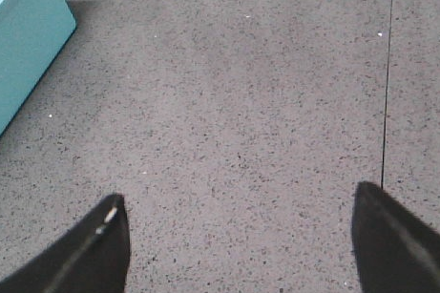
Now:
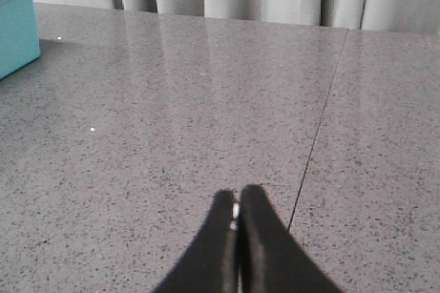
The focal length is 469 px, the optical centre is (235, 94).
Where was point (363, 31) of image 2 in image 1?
out of view
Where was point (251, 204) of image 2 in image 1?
on the gripper
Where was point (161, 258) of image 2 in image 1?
[264, 262]
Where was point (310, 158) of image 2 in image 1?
[387, 115]
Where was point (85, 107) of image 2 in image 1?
[141, 86]
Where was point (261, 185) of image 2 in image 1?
[341, 159]
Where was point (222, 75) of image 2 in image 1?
[269, 14]
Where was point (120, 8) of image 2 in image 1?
out of view
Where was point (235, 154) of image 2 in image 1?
[306, 122]
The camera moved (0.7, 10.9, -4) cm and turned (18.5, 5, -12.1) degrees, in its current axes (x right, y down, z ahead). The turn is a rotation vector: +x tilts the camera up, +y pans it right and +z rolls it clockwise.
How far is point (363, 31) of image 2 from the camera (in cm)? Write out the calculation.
Same point in image 1: out of view, so can't triangulate
Depth by eye: about 67.9 cm
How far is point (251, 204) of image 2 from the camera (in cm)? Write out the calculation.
Same point in image 1: it moves with the camera, so can't triangulate
Depth by eye: about 10.2 cm
